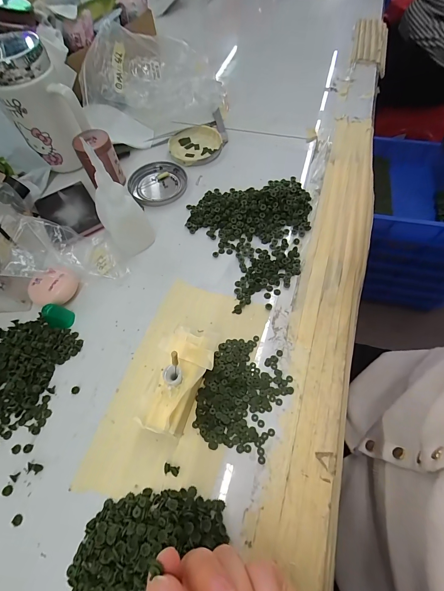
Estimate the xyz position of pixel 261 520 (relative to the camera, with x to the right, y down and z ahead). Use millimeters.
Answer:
(29, 166, 209)

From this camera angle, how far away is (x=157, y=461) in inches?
8.98

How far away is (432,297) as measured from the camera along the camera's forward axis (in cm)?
100.3

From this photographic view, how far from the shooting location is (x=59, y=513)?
21.5cm

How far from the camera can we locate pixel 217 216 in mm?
341

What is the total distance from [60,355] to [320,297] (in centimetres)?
26.5

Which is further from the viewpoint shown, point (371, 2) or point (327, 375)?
point (371, 2)

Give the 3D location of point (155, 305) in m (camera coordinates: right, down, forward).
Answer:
(-0.071, 0.011, 0.299)

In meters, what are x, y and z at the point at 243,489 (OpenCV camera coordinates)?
(0.016, 0.150, 0.219)

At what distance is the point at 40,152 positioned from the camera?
37.4 cm

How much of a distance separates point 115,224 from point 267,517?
0.296 metres

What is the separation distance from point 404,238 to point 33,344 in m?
0.920

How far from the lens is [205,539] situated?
0.198m

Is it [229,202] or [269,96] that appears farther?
[269,96]

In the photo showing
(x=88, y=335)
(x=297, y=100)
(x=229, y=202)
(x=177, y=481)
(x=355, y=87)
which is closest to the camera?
(x=177, y=481)

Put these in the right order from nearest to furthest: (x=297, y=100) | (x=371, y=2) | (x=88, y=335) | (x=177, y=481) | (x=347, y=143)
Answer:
(x=177, y=481) → (x=88, y=335) → (x=347, y=143) → (x=371, y=2) → (x=297, y=100)

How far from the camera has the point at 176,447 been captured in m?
0.233

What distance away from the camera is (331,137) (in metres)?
0.418

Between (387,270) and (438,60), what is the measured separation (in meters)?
0.662

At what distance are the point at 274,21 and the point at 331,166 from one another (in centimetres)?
83.9

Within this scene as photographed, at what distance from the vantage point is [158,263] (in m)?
0.323

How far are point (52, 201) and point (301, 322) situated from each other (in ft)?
1.177

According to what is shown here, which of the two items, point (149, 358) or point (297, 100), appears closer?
point (149, 358)
